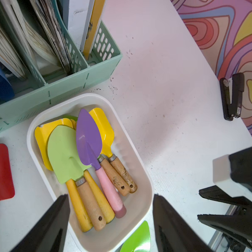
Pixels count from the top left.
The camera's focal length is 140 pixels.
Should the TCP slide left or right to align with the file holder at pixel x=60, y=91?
Left.

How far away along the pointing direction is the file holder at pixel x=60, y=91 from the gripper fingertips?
204 millimeters.

